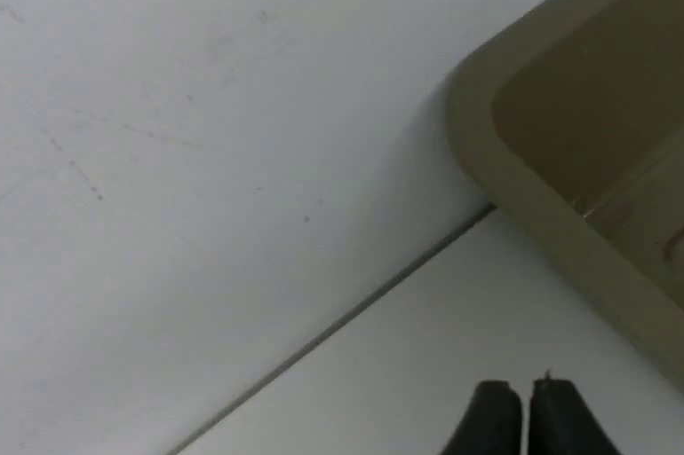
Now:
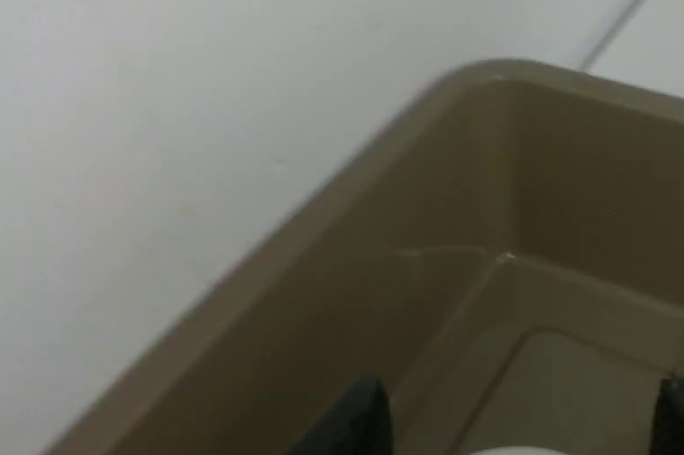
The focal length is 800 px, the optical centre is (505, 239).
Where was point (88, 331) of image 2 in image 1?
out of view
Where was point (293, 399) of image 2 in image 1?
out of view
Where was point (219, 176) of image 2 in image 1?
out of view
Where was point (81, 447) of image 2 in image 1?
out of view
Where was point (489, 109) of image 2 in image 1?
out of view
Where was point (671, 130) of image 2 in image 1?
out of view
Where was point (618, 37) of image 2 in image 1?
out of view
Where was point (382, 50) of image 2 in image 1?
out of view
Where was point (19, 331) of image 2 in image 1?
out of view
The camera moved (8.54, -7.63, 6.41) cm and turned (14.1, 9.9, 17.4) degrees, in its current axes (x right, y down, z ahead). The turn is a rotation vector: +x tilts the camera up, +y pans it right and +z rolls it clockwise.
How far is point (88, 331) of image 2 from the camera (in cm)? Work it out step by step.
Same point in image 1: out of view, so can't triangulate
Depth ≈ 21.5 cm
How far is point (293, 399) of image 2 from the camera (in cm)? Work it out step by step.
Same point in image 1: out of view, so can't triangulate
Depth ≈ 26.9 cm
